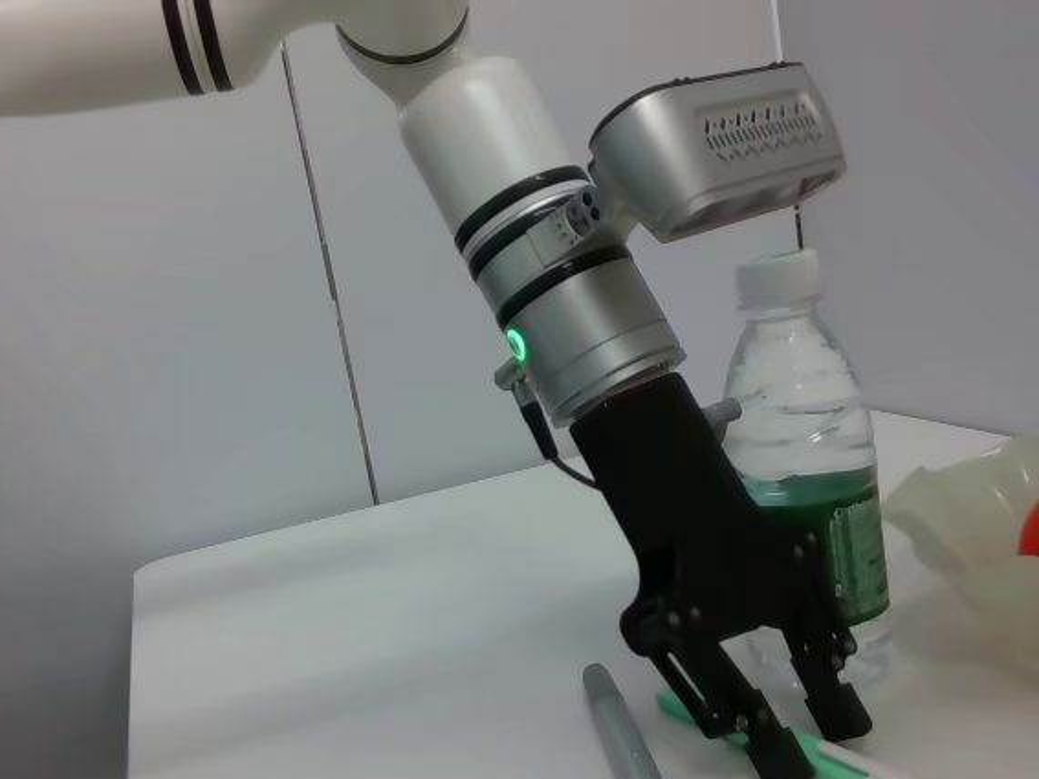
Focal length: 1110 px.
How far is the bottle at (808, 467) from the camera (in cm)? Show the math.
True size ≈ 18.1 cm
Opposite edges: (742, 266), (878, 678)
Size in pixels = √((878 − 742)² + (678 − 266)²) = 434 px
Depth = focal length × true size / size in pixels = 1110 × 18.1 / 434 = 46.3 cm
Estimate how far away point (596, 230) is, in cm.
39.2
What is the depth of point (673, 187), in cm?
34.1
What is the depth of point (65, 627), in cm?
85.9
